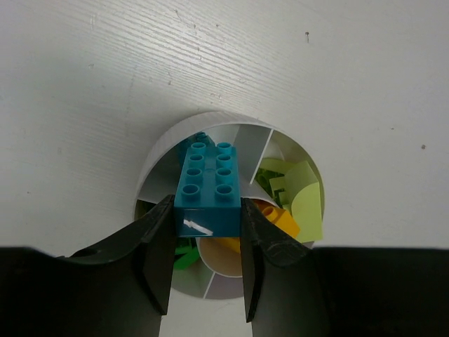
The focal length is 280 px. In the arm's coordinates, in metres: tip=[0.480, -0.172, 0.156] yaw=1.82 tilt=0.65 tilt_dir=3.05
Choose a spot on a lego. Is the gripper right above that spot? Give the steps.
Lego: pixel (208, 192)
Where the gripper would land: (209, 202)
Offset right in the picture ≈ -0.002 m
Offset up in the picture ≈ 0.009 m
Picture right, in the arm's axes = (cos(yaw), sin(yaw)) = (cos(1.82), sin(1.82)) = (-0.247, 0.969)
Picture up, in the arm's axes = (-sin(yaw), cos(yaw)) = (-0.969, -0.247)
Move = offset right × picture right + offset up × picture up = -0.002 × (-0.247, 0.969) + 0.009 × (-0.969, -0.247) = (-0.008, -0.004) m
Goal = tip + move = (0.480, -0.172) + (-0.008, -0.004) = (0.472, -0.176) m
Distance to move = √((-0.008)² + (-0.004)²) = 0.009 m
Lined up (within 0.02 m)? 0.009 < 0.02, so yes
